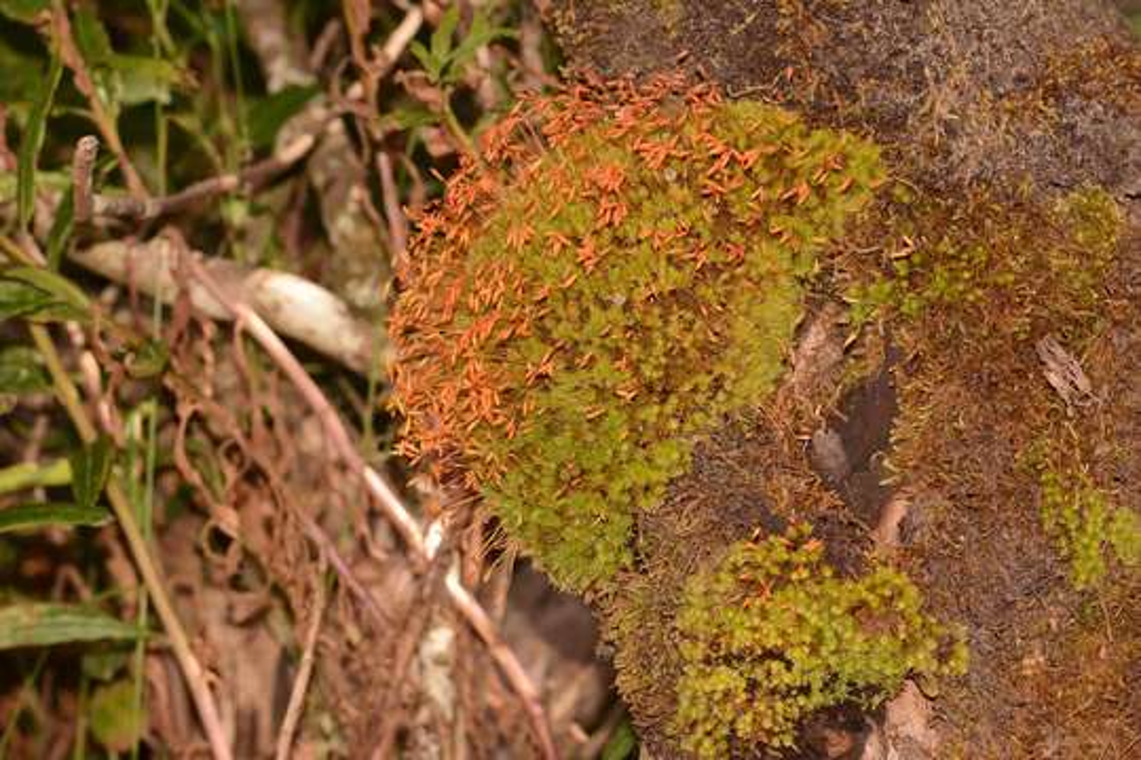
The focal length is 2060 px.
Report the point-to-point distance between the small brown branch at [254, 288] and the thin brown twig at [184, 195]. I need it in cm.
2.8
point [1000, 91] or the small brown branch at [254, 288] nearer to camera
point [1000, 91]
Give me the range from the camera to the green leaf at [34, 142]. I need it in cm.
45.1
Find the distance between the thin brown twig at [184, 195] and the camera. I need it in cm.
49.5
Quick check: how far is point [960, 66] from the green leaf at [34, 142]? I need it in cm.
20.8
